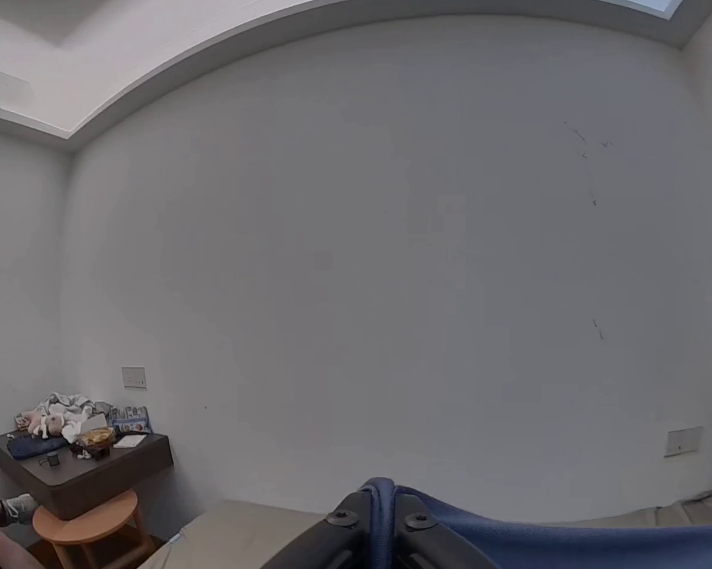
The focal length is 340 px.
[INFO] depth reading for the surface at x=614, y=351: 0.800 m
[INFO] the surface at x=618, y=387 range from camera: 0.782 m
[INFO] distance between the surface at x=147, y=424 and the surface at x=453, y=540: 1.607 m
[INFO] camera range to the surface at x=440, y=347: 0.949 m
